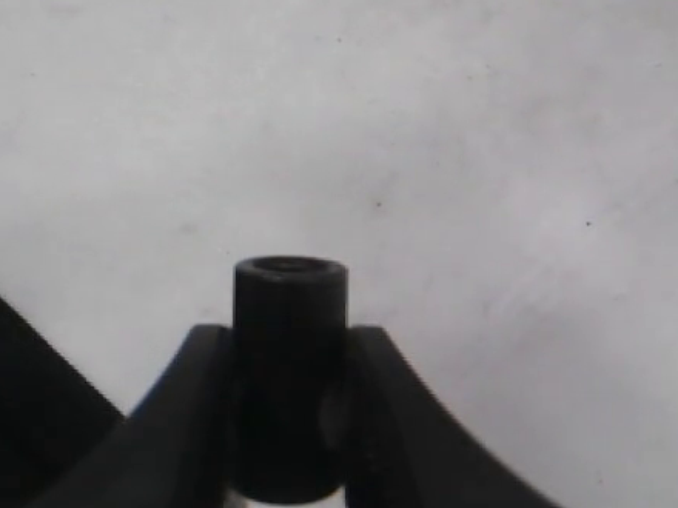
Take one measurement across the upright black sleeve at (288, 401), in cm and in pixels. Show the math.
True size ≈ 3.6 cm
Opposite edges: (286, 504), (291, 256)
Apparent size = sqrt((291 - 286)^2 + (504 - 256)^2) = 248 px
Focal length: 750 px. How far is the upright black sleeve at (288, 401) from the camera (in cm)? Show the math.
Depth = focal length * true size / apparent size = 750 * 3.6 / 248 = 10.9 cm
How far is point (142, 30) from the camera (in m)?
0.287
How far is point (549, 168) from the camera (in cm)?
29.7
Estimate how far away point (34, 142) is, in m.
0.289
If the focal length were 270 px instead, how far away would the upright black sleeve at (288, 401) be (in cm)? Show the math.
Depth = focal length * true size / apparent size = 270 * 3.6 / 248 = 3.9 cm
